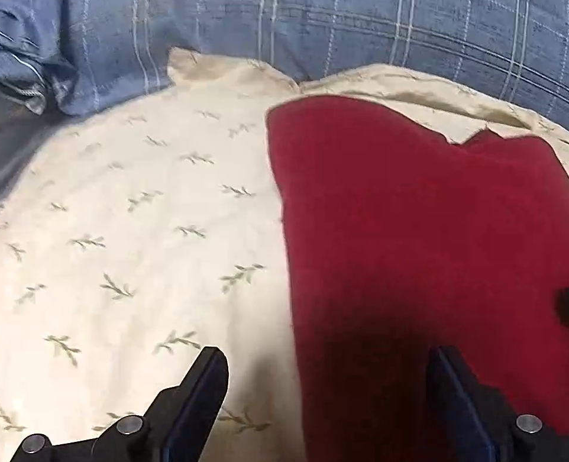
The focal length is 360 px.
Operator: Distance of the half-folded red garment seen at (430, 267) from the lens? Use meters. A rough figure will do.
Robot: 0.14 meters.
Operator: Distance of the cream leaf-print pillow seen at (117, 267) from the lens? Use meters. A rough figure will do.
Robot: 0.20 meters.
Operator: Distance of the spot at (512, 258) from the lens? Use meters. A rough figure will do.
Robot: 0.14 meters.
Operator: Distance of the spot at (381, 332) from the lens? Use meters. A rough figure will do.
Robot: 0.13 meters.
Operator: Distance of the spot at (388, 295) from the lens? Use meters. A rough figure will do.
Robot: 0.14 meters.
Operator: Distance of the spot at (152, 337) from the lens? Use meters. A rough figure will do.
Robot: 0.17 meters.
